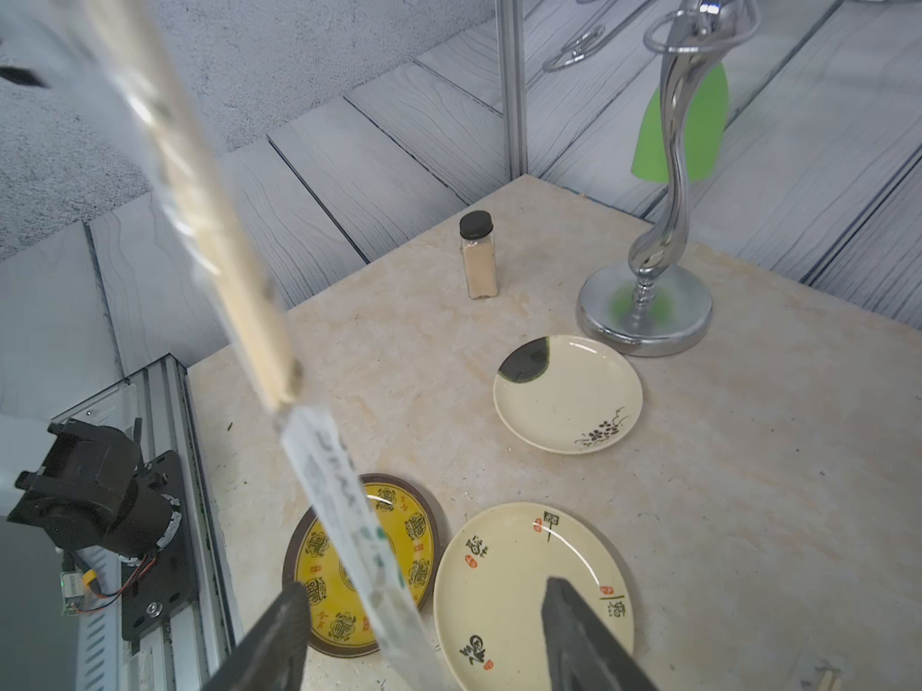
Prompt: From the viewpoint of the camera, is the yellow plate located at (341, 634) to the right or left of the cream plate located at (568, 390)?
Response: left

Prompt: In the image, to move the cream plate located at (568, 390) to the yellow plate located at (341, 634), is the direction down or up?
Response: down

